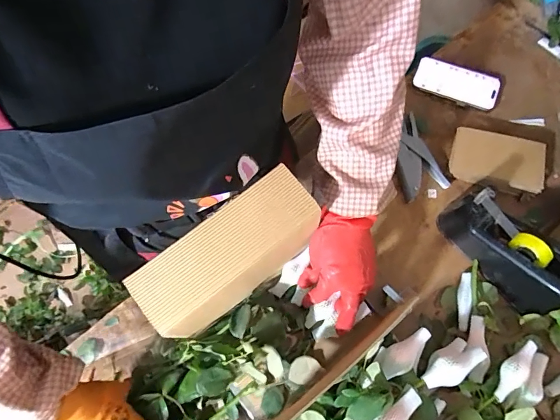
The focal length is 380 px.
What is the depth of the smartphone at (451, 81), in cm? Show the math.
Opposite edges: (415, 71), (499, 95)
Real size across the view ≈ 15.3 cm
Size in the image = √((499 − 415)² + (95 − 71)²) = 87 px
Distance = focal length × real size ÷ size in the image = 380 × 15.3 ÷ 87 = 66.8 cm
